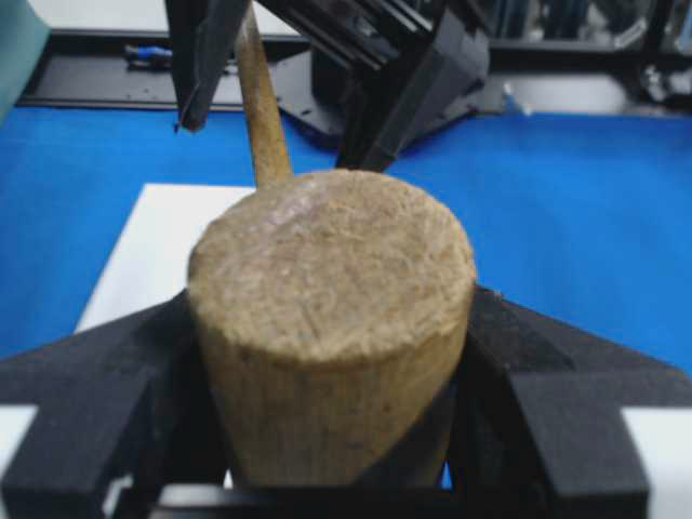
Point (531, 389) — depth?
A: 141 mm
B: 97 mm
B
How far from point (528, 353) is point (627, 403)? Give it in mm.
22 mm.
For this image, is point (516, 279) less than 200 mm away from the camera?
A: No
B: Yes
A
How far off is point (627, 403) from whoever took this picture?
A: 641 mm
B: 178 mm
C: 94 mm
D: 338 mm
C
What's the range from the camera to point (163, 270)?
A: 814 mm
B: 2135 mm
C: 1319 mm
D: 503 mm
D
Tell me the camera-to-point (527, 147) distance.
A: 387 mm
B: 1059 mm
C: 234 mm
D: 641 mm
D
